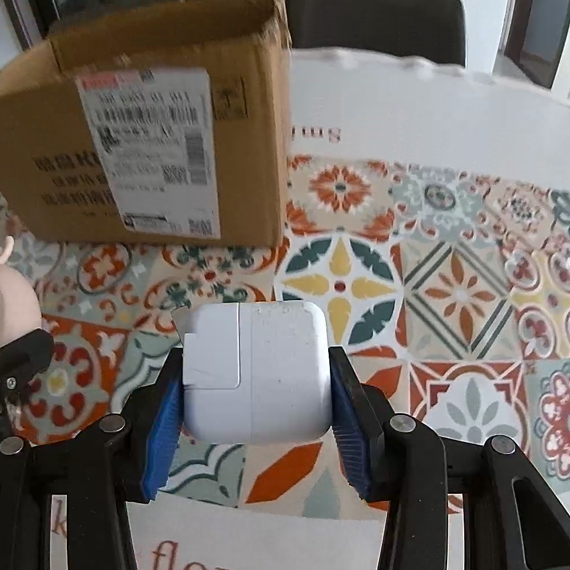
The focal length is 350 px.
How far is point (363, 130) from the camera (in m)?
0.346
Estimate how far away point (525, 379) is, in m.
0.181
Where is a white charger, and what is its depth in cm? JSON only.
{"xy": [258, 375], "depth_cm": 9.7}
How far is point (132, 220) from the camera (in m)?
0.249
